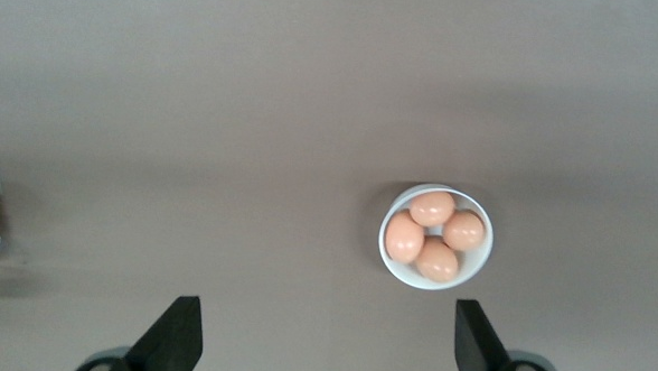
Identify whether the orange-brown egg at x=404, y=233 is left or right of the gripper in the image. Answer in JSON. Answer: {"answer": "right"}
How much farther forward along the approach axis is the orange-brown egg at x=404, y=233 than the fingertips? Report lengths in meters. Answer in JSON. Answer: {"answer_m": 0.298}
